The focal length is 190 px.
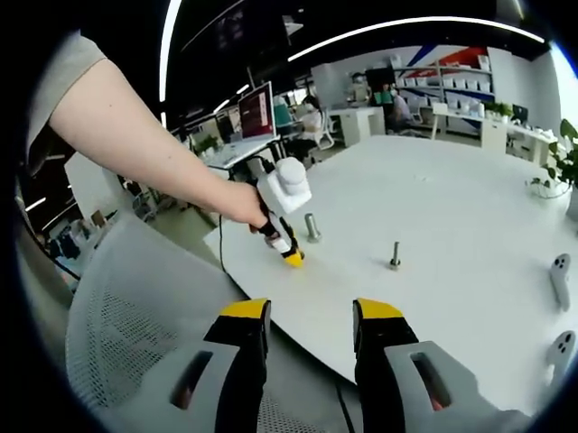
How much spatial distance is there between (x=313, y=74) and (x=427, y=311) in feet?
18.586

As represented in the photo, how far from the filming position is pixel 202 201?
0.228 m

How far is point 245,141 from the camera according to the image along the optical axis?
0.926 metres

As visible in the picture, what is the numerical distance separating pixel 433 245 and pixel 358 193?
11.25 inches

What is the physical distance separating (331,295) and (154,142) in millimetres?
334

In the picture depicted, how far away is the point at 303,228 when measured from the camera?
47.4 cm

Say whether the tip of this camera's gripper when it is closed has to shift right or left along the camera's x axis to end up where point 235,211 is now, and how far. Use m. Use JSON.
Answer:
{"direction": "left", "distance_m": 0.109}

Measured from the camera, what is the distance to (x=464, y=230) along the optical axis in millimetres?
309

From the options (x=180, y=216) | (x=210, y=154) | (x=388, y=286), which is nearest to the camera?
(x=388, y=286)

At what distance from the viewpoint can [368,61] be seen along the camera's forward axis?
3796 millimetres

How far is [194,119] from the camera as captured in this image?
4227 millimetres

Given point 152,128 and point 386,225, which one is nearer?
point 152,128

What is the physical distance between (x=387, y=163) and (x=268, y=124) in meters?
0.506

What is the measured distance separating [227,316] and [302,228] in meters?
0.398

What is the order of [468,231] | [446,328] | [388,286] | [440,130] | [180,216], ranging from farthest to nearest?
[440,130]
[180,216]
[468,231]
[388,286]
[446,328]

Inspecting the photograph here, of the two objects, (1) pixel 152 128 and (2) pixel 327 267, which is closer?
(1) pixel 152 128

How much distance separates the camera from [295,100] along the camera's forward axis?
4192mm

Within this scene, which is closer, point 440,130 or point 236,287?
point 236,287

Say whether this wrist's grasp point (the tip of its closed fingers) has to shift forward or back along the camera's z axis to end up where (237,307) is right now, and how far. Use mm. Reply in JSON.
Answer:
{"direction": "back", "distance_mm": 38}

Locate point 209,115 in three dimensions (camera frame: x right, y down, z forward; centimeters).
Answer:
(-252.2, -268.9, 413.2)

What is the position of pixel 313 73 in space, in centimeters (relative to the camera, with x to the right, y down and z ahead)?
(27.0, -392.8, 417.0)

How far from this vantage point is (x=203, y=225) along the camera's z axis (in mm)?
2323

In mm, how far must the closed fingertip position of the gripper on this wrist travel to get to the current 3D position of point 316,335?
164

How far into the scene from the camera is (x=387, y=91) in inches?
117.93

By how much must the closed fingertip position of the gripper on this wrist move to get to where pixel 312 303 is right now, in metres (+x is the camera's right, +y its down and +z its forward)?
(0.002, 0.088, 0.165)

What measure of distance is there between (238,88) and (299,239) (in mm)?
5380

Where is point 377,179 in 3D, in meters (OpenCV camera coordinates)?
(0.245, -0.122, 0.596)
